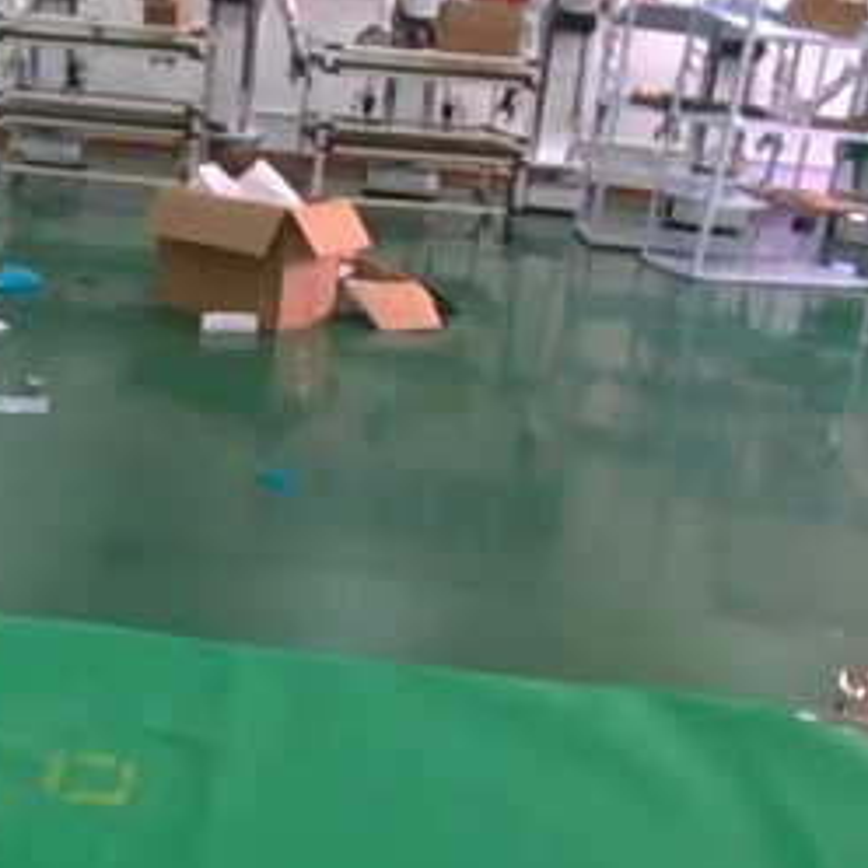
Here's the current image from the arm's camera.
* **the box at (232, 257) physical width (metres):** 0.3
* **physical length of the box at (232, 257) (metres):** 0.6
* **distance from camera to the box at (232, 257) (metres):** 4.3
